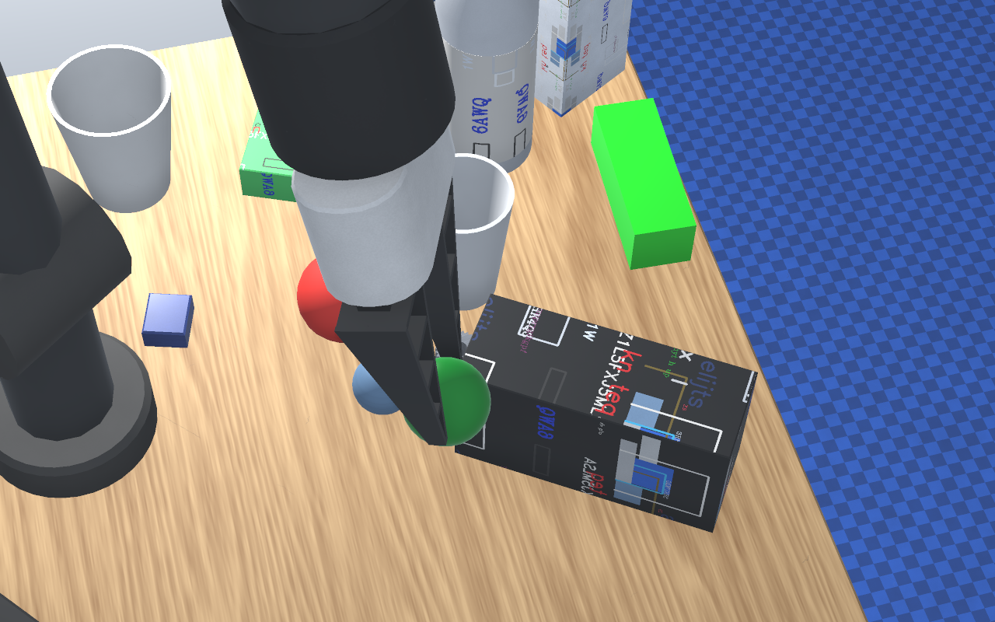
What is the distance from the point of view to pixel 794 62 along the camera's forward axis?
2677mm

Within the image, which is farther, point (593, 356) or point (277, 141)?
point (593, 356)

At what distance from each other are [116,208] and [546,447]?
36.6 centimetres

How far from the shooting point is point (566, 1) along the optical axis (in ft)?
4.135

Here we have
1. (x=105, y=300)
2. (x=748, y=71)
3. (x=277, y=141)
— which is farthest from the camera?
(x=748, y=71)

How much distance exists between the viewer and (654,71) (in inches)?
104.82

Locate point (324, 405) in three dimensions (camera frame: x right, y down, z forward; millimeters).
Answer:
(-113, 62, 1208)

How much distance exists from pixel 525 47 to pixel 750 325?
48.59 inches

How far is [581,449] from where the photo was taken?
113.3 cm

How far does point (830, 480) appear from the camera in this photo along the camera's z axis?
7.463 feet

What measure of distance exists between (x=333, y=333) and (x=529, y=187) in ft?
0.655

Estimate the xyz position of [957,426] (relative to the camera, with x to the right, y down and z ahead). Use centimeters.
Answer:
(57.8, 14.5, 232.3)

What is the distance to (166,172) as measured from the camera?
129.0 centimetres

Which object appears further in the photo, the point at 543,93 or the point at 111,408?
the point at 543,93

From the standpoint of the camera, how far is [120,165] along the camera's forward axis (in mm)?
1244

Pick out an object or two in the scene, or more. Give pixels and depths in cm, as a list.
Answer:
- box (608, 412): 110.1 cm

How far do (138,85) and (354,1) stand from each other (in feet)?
2.290

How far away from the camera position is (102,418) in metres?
1.158
